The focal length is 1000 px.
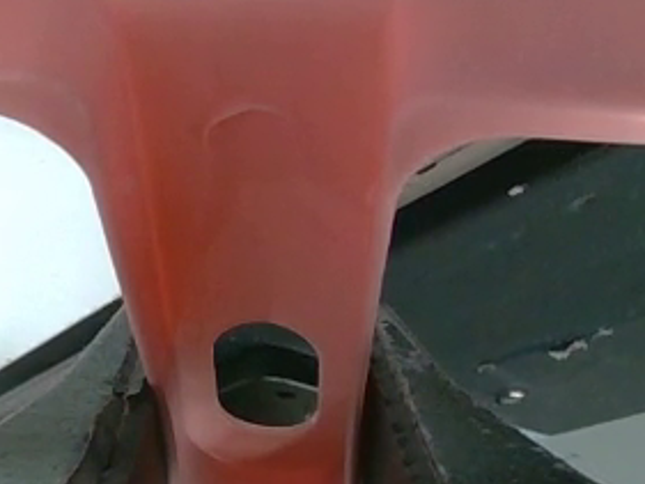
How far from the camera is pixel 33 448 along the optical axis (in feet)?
0.289

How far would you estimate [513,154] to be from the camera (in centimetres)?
18.9

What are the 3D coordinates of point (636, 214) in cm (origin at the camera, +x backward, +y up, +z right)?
(-20.2, 0.6, 6.3)

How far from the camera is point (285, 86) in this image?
0.097m

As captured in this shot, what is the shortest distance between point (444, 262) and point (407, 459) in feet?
0.436

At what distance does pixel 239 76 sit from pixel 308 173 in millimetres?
12

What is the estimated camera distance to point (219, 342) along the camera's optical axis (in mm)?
112

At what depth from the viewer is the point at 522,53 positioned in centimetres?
9.8

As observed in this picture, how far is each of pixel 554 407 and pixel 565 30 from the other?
0.222 metres

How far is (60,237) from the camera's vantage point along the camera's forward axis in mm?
215

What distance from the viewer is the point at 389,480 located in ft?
0.341

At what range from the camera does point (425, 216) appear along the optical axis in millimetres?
209

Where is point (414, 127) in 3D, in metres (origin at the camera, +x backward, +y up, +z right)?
(-0.099, 0.011, 0.009)

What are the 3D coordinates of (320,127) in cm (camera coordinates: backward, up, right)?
(-9.8, 1.1, 0.0)

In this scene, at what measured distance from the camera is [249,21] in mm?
95
